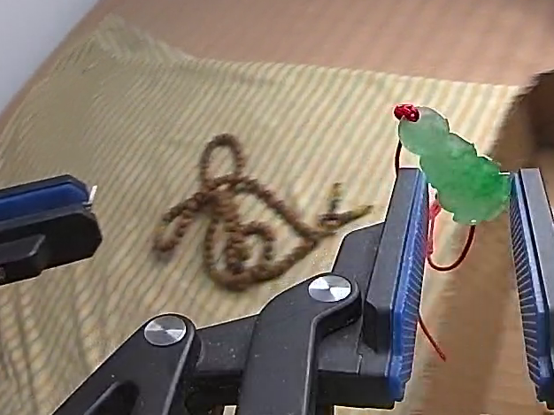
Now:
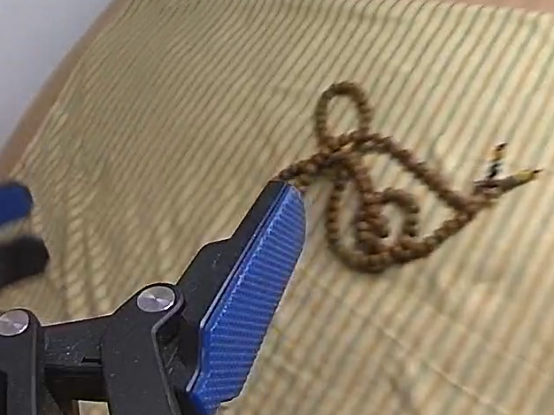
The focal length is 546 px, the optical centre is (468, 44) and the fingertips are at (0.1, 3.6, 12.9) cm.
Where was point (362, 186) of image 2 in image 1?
[232, 221]
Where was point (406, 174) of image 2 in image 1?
[268, 210]
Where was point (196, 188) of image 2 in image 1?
[105, 224]
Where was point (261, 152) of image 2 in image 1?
[157, 194]
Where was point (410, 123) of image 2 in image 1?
[274, 168]
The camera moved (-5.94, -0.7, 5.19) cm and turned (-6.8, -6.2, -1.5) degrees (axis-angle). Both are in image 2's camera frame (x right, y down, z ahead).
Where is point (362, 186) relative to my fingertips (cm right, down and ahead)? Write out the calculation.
Match in image 1: (232, 221)
Lens distortion: too large to triangulate
Depth by eye ≈ 27.9 cm
Right of the camera ≈ -5.7 cm
Down from the camera ≈ 7.5 cm
Offset = (right, down, depth) − fingertips = (-5.7, 7.5, 27.9) − (0.1, 3.6, 12.9) = (-5.8, 3.9, 15.0) cm
Would closing now pinch that exact spot? no
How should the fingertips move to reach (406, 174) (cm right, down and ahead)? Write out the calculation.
Match in image 1: (268, 210)
Lens distortion: too large to triangulate
Depth by eye ≈ 28.5 cm
Right of the camera ≈ -3.3 cm
Down from the camera ≈ 7.0 cm
Offset = (right, down, depth) − fingertips = (-3.3, 7.0, 28.5) − (0.1, 3.6, 12.9) = (-3.4, 3.4, 15.6) cm
Would closing now pinch that exact spot? no
